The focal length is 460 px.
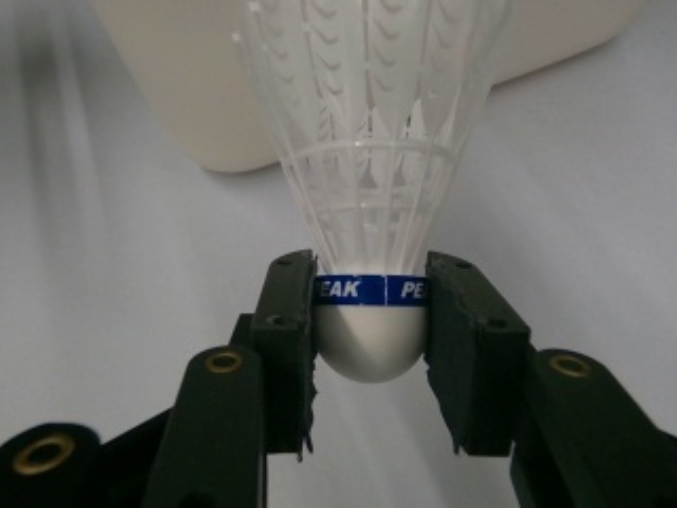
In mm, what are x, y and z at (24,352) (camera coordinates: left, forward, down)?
(126, 179, 40)

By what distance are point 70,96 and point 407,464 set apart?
0.249 meters

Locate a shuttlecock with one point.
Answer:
(373,159)

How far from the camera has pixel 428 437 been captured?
0.518 feet

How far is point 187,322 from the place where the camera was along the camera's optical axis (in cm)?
18.1

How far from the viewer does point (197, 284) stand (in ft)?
0.619

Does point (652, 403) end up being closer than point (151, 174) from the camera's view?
Yes

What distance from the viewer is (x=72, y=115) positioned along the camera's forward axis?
0.239 m

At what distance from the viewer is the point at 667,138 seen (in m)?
0.212

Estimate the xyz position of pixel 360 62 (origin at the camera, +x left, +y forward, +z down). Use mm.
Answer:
(-4, 78, -32)

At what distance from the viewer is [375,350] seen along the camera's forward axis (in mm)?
87

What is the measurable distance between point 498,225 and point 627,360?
0.068 meters

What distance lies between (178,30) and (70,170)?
121 millimetres

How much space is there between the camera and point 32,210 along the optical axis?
0.211 meters

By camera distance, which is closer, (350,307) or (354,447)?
(350,307)

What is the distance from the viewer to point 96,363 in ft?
0.576

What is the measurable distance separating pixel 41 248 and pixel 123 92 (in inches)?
3.84

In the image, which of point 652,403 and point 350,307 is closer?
point 350,307
